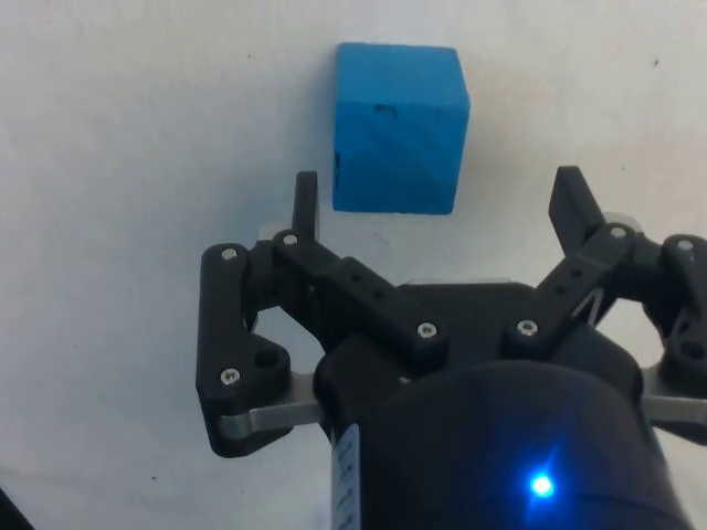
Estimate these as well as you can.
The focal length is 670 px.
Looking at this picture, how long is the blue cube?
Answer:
2.7 inches.
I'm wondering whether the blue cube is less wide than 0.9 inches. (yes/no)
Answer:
No.
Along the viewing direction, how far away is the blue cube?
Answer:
9.7 inches.
